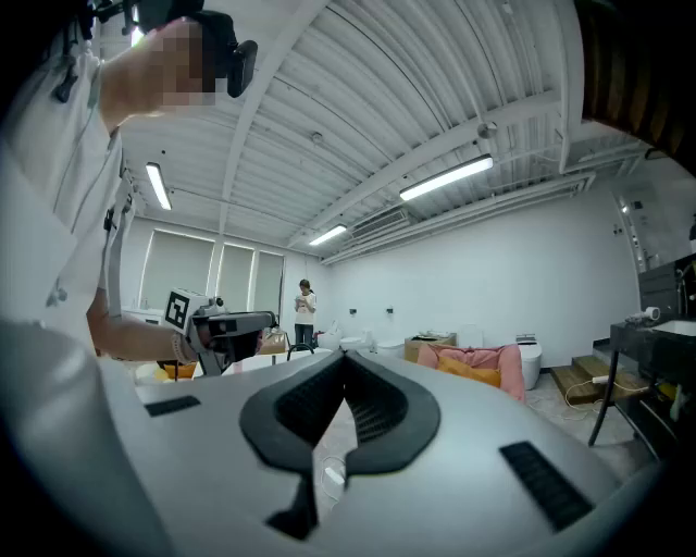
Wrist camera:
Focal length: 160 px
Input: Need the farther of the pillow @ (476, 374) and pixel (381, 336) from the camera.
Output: pixel (381, 336)
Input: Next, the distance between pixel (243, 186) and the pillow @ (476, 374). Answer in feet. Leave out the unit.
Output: 11.1
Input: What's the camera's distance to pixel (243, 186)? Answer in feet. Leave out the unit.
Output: 7.1
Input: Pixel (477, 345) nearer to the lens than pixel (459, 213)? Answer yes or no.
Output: yes
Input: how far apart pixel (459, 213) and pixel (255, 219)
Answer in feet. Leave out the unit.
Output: 12.8
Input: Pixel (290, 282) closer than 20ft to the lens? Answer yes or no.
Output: yes
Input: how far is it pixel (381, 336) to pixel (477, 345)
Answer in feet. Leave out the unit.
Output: 6.6
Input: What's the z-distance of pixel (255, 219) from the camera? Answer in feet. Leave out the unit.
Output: 10.5
